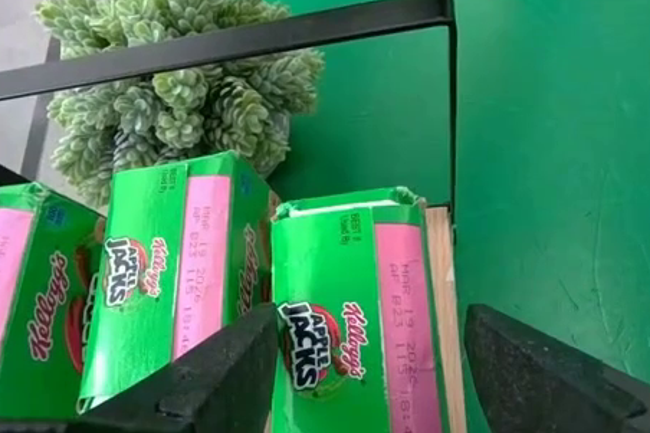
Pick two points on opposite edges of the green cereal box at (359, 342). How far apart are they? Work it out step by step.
Actual size ~ 3.4 cm
Endpoints: (282, 342), (437, 342)
Size in pixels = 437 - 282 = 155 px
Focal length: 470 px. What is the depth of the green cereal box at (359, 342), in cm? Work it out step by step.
Depth = focal length * actual size / size in pixels = 470 * 3.4 / 155 = 10.3 cm
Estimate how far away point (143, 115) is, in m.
0.204
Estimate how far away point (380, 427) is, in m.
0.094
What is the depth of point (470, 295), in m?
0.264
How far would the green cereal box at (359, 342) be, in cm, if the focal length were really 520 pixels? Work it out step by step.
Depth = focal length * actual size / size in pixels = 520 * 3.4 / 155 = 11.4 cm
